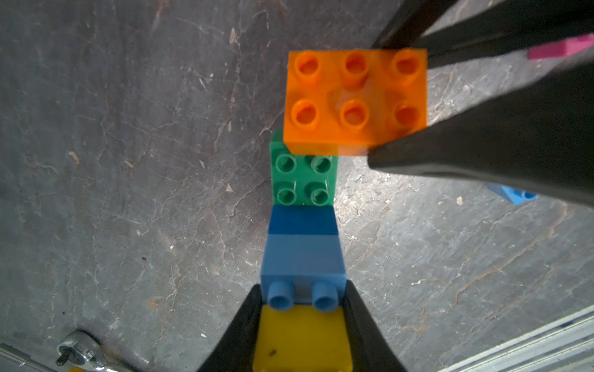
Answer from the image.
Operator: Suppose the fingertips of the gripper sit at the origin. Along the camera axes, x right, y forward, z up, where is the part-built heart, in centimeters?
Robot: (0.1, -1.4, 2.3)
